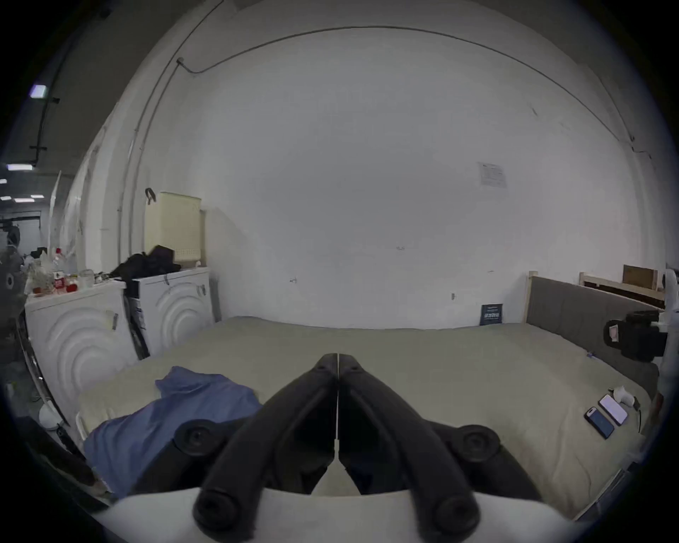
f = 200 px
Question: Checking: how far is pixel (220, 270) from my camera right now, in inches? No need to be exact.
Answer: 51 inches.

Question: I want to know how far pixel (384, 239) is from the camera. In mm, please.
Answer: 1110 millimetres.

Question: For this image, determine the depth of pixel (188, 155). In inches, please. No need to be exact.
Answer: 48 inches.

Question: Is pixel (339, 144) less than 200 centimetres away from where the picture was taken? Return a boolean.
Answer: True

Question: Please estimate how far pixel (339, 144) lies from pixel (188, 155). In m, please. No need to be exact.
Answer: 1.34 metres.

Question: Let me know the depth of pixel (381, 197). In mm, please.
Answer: 1085 millimetres.

